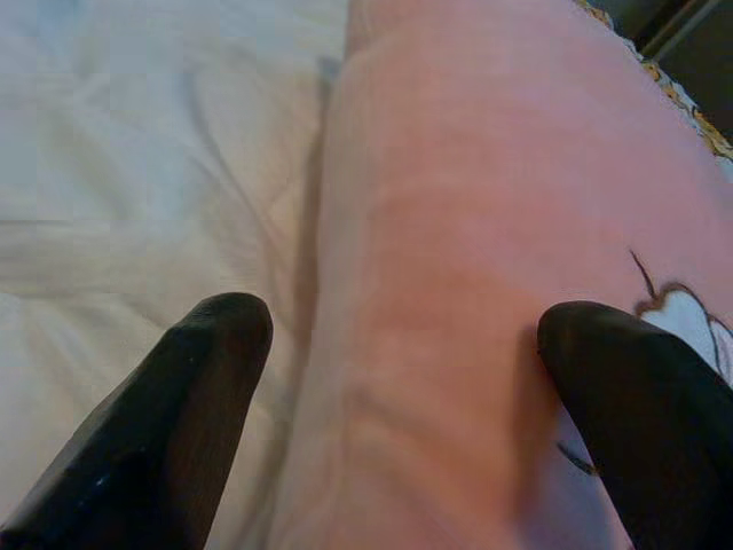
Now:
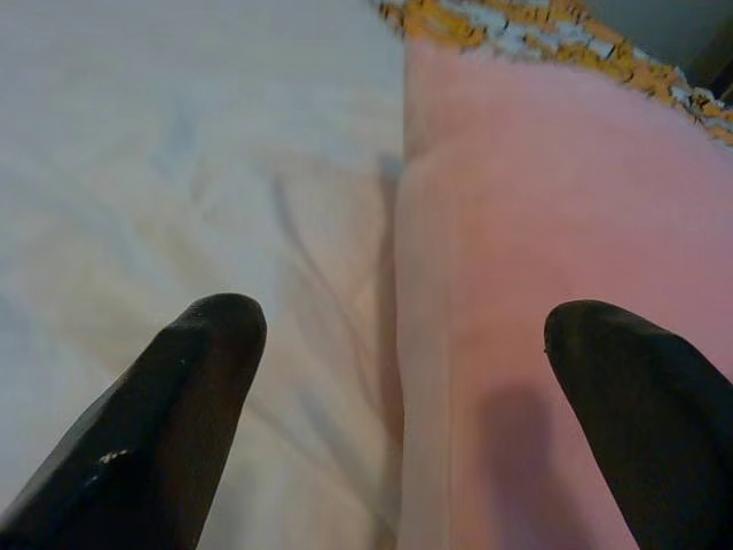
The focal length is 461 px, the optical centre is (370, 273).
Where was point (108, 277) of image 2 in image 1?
out of view
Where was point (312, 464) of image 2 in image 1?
hidden
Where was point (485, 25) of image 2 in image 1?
out of view
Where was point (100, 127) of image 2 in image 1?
out of view
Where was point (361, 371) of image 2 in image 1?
[274, 283]
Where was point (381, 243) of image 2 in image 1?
[303, 152]
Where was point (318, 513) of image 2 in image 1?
hidden
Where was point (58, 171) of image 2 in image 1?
out of view
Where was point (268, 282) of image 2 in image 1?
[173, 182]
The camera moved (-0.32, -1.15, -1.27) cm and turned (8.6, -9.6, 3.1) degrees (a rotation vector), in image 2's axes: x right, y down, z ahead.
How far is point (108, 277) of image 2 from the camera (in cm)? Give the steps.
Same point in image 1: out of view, so can't triangulate
Depth ≈ 25.4 cm
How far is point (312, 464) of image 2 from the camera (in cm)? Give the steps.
Same point in image 1: hidden, so can't triangulate
Depth ≈ 21.9 cm
